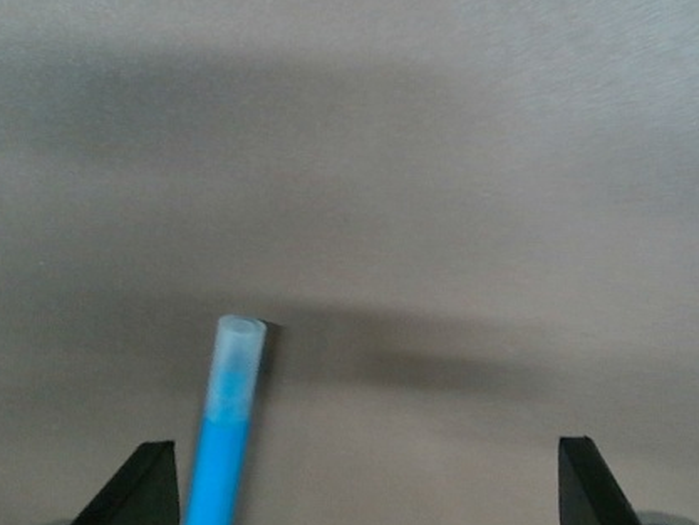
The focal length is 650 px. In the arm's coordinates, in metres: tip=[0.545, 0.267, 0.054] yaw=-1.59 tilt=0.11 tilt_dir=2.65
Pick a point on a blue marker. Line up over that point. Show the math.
Blue marker: at (237, 349)
Going straight down, the gripper lands at: (386, 352)
Error right in the picture ≈ -0.049 m
Error up in the picture ≈ 0.004 m
Picture right, in the arm's axes = (cos(yaw), sin(yaw)) = (cos(-1.59), sin(-1.59)) = (-0.019, -1.000)
Picture up, in the arm's axes = (-sin(yaw), cos(yaw)) = (1.000, -0.019)
Move = error right × picture right + error up × picture up = -0.049 × (-0.019, -1.000) + 0.004 × (1.000, -0.019) = (0.005, 0.049) m
Goal = tip + move = (0.545, 0.267) + (0.005, 0.049) = (0.550, 0.316) m
Distance to move = √(0.005² + 0.049²) = 0.049 m
Lined up before the move (within 0.02 m)? 0.049 ≥ 0.02, so no
